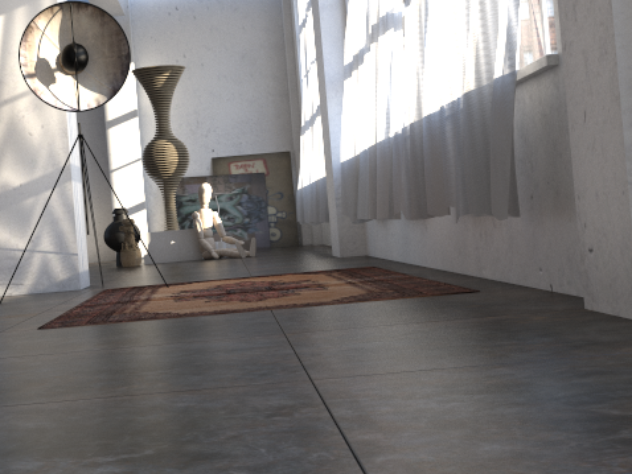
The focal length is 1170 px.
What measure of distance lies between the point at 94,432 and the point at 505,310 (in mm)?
2051

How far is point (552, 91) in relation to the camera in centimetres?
431

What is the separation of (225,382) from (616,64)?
143cm

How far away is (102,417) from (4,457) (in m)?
0.36

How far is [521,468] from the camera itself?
1.57m

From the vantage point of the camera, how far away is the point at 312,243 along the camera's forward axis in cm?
1641

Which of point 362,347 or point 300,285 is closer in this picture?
point 362,347

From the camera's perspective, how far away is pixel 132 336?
13.2 feet

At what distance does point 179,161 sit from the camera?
1377cm

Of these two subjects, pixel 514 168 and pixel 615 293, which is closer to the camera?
pixel 615 293

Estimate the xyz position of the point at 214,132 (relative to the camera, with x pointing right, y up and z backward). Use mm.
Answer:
(-1483, 1527, -17023)

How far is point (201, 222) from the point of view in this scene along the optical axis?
1344 cm

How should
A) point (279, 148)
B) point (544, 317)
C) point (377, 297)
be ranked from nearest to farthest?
point (544, 317) < point (377, 297) < point (279, 148)

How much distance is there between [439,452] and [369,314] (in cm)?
242

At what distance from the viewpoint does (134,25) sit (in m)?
16.9

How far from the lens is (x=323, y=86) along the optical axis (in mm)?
10515

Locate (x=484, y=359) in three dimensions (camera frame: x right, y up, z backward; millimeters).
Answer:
(379, -277, -2686)

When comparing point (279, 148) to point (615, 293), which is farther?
point (279, 148)

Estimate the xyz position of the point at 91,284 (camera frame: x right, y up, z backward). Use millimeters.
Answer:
(-1707, -363, -8837)

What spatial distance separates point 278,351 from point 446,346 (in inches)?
18.3

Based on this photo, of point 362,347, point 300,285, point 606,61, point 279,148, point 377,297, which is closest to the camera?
point 362,347

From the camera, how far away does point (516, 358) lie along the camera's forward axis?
2668 millimetres

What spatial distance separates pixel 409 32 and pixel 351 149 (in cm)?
307
